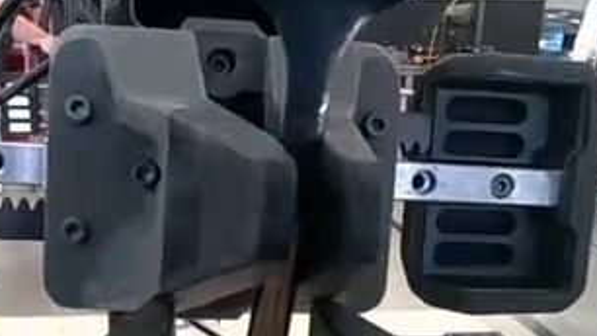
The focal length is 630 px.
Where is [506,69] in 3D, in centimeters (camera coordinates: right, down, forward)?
(4.9, -2.3, 16.8)

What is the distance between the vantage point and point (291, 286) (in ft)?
0.36

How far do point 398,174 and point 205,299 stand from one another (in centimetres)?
6.6

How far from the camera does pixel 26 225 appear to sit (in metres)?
0.14

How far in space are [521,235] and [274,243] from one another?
0.283ft

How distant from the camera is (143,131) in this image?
10.0 centimetres

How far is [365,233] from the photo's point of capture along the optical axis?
109mm

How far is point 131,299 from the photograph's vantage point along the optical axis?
100 millimetres

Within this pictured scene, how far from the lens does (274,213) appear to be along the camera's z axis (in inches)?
4.11

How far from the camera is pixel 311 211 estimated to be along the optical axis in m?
0.11

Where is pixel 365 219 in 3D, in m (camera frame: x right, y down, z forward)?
(0.011, 0.009, 0.109)

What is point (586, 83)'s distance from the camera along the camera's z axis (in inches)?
6.78

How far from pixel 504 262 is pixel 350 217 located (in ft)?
0.24

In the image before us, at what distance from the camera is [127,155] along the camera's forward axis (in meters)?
0.10

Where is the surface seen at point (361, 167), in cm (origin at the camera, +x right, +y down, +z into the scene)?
(1.0, 0.0, 10.9)
